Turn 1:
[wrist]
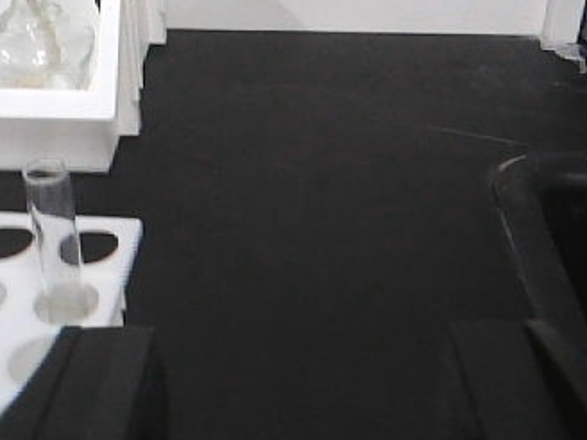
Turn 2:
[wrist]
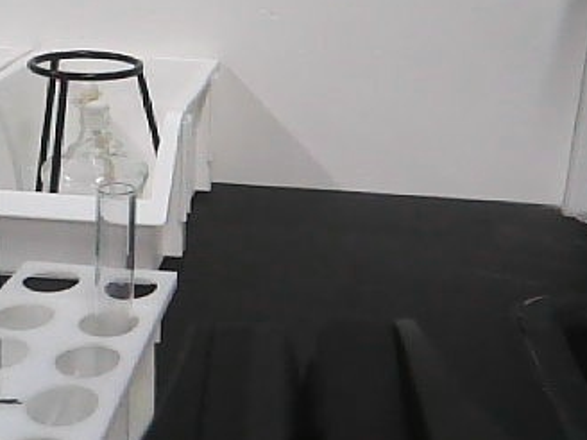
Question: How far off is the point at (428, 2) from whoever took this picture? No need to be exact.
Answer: The camera is separated from the point at (428, 2) by 732 mm.

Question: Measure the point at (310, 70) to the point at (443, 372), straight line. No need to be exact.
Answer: Measured point to point, the point at (310, 70) and the point at (443, 372) are 673 mm apart.

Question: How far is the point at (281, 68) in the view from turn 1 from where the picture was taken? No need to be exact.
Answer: The point at (281, 68) in the view from turn 1 lies at roughly 680 mm from the camera.

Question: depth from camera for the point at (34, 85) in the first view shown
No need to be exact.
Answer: The camera is separated from the point at (34, 85) in the first view shown by 590 mm.

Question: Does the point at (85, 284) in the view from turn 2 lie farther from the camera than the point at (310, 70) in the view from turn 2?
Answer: no

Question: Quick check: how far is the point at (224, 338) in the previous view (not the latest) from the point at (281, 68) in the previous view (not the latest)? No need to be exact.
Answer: Straight-line distance, the point at (224, 338) in the previous view (not the latest) to the point at (281, 68) in the previous view (not the latest): 289 mm.

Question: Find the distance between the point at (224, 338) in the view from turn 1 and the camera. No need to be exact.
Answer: From where the picture was taken, the point at (224, 338) in the view from turn 1 is about 453 mm away.

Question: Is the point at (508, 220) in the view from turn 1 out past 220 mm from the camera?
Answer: yes

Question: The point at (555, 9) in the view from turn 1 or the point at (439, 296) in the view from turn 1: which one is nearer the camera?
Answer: The point at (555, 9) in the view from turn 1 and the point at (439, 296) in the view from turn 1 differ in depth, and the closer of them is the point at (439, 296) in the view from turn 1.

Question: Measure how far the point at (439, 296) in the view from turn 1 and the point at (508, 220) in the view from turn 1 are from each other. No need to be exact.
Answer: The estimated distance from the point at (508, 220) in the view from turn 1 to the point at (439, 296) in the view from turn 1 is 84 mm.

